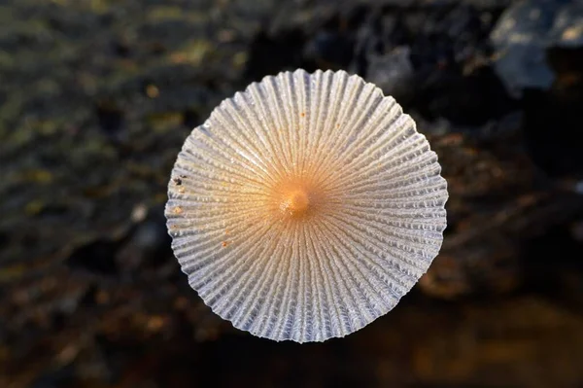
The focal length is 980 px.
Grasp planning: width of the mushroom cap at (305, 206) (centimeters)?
That'd be about 1.9 cm.
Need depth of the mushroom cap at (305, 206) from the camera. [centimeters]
About 6.6 cm.
